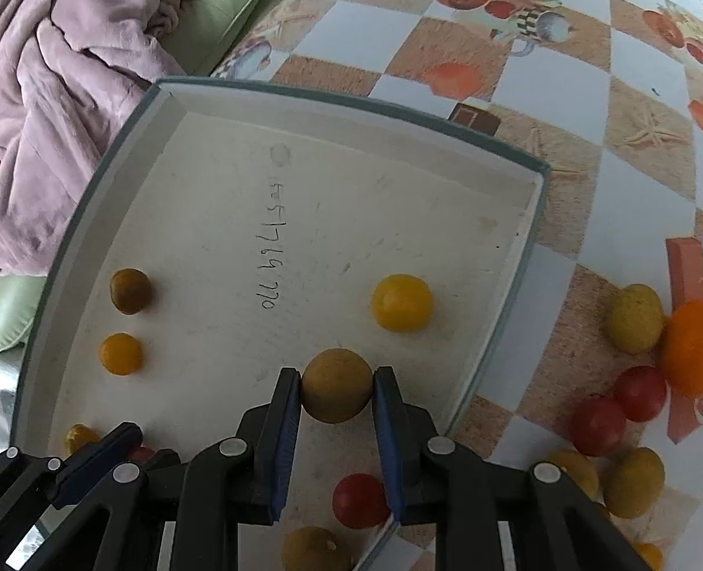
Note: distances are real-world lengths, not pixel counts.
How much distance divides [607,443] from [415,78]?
19.3cm

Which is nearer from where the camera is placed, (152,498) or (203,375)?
(152,498)

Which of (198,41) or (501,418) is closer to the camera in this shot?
(501,418)

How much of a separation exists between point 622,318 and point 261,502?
0.426 feet

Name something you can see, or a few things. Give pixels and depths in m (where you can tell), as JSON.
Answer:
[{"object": "big pale tray", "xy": [343, 94], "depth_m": 0.130}, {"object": "dull yellow fruit", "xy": [317, 564], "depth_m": 0.100}, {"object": "tan round fruit", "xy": [336, 385], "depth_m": 0.110}, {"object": "yellow-green fruit", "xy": [634, 319], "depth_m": 0.099}, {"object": "red tomato", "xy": [361, 500], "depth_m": 0.109}, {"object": "orange", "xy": [697, 346]}]

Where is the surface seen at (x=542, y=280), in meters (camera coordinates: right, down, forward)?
(0.077, -0.002, 0.130)

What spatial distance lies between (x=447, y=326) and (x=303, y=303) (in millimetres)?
58

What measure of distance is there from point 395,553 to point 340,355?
3.54 inches

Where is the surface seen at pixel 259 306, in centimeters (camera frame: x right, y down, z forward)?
(-3.9, 0.9, 14.8)

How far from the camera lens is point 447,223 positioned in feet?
0.458

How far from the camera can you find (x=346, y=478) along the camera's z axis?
0.383 feet

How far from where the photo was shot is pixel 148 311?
0.532ft

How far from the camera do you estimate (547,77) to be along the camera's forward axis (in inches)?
5.95

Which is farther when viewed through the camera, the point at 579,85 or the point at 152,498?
the point at 579,85

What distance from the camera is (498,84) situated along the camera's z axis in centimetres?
15.7

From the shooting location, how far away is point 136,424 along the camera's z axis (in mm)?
142

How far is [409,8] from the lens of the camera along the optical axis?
0.186 meters

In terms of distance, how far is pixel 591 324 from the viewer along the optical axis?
0.120m
